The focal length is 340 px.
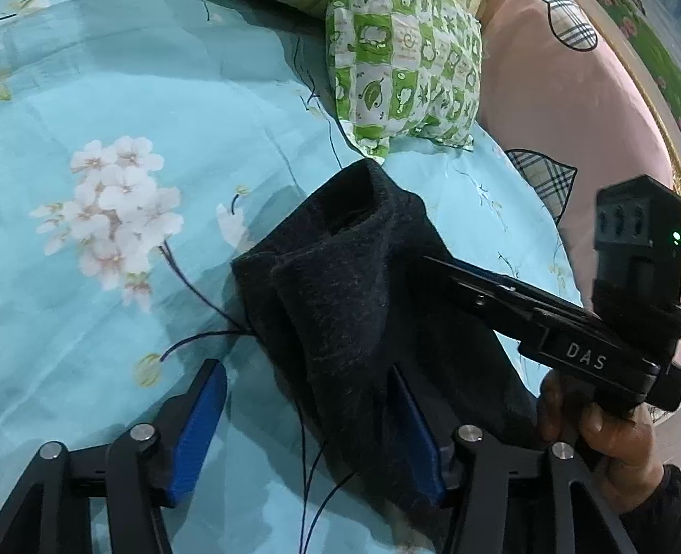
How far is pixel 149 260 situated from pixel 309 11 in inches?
12.33

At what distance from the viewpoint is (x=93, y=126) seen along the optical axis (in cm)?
10.3

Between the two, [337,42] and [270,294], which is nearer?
[270,294]

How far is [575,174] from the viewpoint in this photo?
1.674 feet

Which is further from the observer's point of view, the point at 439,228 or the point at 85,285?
the point at 439,228

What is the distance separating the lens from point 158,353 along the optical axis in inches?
3.85

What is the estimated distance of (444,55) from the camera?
0.971 ft

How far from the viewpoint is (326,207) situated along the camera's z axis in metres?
0.147

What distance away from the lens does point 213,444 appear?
0.098 m

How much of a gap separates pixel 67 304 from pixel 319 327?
0.269 feet

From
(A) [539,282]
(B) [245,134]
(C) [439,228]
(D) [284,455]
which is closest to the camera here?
(D) [284,455]

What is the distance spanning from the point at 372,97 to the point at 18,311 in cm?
28.0

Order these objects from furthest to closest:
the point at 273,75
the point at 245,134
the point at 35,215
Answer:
the point at 273,75, the point at 245,134, the point at 35,215

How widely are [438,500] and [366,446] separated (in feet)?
0.163

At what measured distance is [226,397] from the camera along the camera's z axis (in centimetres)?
10.7

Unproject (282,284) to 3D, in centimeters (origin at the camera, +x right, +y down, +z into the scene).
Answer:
(-1.7, 0.2, 9.8)

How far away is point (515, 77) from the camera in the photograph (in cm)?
47.0

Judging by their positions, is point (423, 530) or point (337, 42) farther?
point (337, 42)

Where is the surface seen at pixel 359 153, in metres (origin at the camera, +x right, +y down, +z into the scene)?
(0.017, -0.100, 0.262)

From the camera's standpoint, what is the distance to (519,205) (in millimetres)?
518

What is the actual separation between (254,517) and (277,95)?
0.247 meters

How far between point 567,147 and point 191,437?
0.690m

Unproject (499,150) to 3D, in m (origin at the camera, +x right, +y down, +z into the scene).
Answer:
(0.290, -0.225, 0.527)
